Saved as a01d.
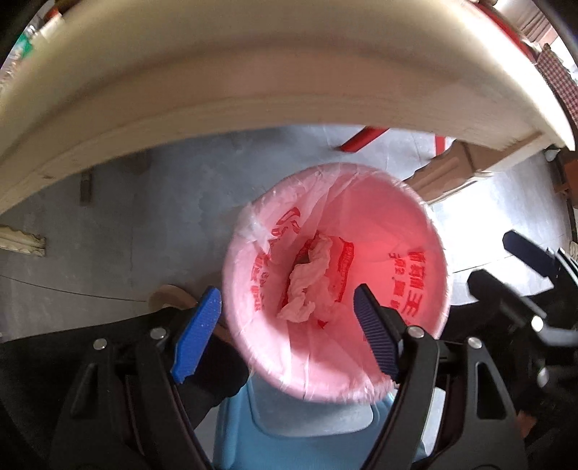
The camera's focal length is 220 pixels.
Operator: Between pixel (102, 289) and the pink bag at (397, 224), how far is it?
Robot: Around 67.7 centimeters.
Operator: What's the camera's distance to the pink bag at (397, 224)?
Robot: Estimated at 27.0 centimeters.
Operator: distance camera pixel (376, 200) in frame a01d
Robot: About 25.8 centimeters.
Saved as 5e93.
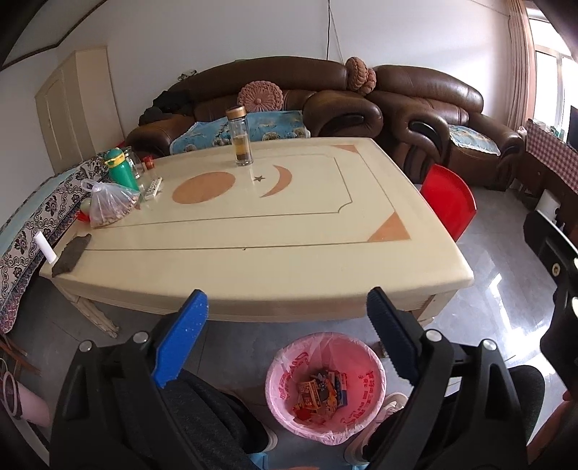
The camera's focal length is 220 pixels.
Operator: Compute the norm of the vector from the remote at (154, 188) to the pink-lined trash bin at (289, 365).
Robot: I'd say 68.8 centimeters.
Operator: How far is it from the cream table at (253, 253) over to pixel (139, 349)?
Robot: Somewhere around 35.4 centimeters.
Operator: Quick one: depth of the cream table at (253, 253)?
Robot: 41.8 centimeters, roughly.
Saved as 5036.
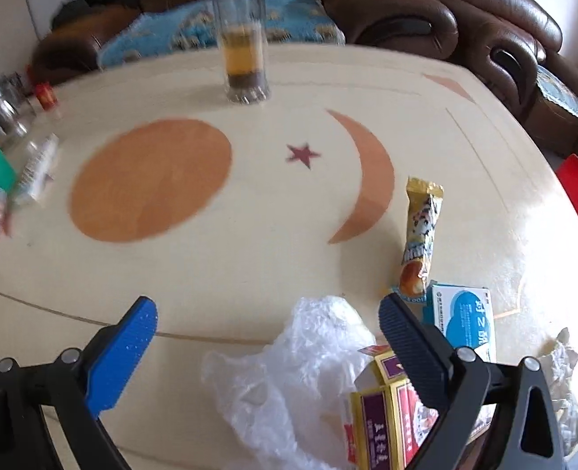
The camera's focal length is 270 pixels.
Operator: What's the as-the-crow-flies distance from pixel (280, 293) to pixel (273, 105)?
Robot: Roughly 25.2 centimeters in a straight line.
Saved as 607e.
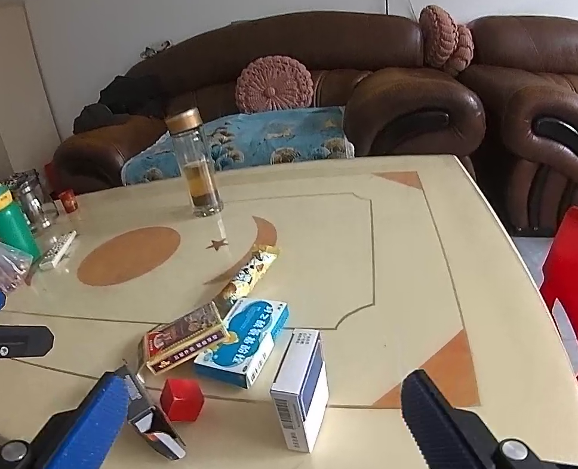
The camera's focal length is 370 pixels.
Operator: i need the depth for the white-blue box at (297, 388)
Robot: I'd estimate 22.1 centimeters.
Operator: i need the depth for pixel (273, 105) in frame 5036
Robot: Estimated at 33.4 centimeters.
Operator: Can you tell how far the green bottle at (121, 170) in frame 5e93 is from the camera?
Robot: 56.8 centimeters or so.
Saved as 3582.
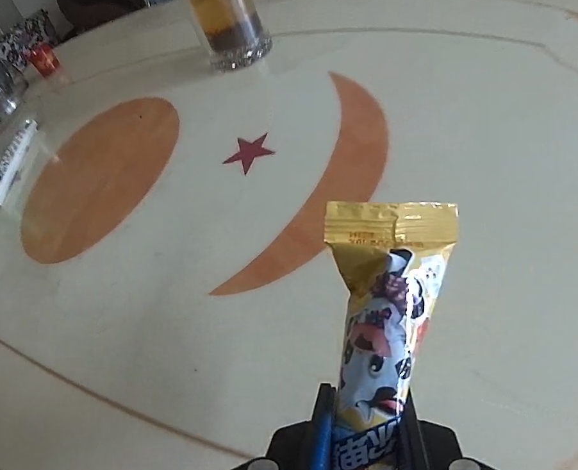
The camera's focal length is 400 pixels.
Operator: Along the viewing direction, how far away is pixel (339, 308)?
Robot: About 19.8 centimeters.
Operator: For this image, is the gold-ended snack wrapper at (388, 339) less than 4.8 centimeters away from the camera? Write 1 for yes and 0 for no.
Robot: 0
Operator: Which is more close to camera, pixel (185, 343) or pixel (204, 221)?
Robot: The nearer one is pixel (185, 343).
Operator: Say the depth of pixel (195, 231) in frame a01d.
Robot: Its depth is about 47.1 centimeters.
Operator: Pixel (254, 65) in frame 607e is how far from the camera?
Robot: 161.6 centimeters from the camera.
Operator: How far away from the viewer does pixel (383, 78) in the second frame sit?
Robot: 148.3 centimeters.
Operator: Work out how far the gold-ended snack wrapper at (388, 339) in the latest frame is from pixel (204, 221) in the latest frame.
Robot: Roughly 18.6 centimeters in a straight line.
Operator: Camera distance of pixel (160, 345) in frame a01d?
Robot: I'd estimate 6.4 centimeters.
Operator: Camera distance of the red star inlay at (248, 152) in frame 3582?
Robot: Roughly 28.1 centimeters.
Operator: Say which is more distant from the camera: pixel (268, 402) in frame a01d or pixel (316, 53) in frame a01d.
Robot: That would be pixel (268, 402) in frame a01d.
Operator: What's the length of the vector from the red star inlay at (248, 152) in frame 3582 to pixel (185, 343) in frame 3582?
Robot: Best guess: 14.0 centimeters.
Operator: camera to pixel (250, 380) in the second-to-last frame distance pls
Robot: It's roughly 32.8 centimeters from the lens.
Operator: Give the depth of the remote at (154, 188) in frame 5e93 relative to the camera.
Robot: Estimated at 65.1 centimeters.
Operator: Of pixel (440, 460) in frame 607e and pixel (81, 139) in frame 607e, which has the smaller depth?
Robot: That's pixel (440, 460) in frame 607e.
